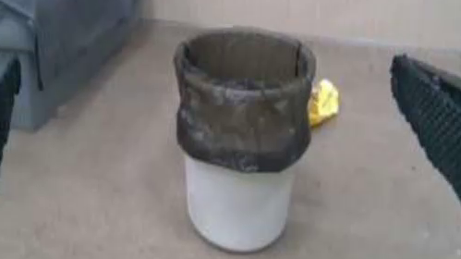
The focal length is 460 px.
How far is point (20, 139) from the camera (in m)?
1.148
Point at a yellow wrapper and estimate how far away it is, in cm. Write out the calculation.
Location: (324, 95)
Opposite edges: (323, 80), (323, 121)
Apparent span = 121 − 80 = 41 px
Actual span ≈ 11.5 cm
Depth = focal length × actual span ÷ apparent span = 460 × 11.5 ÷ 41 = 129.0 cm
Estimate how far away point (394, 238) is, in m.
0.863
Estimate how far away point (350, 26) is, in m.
1.649
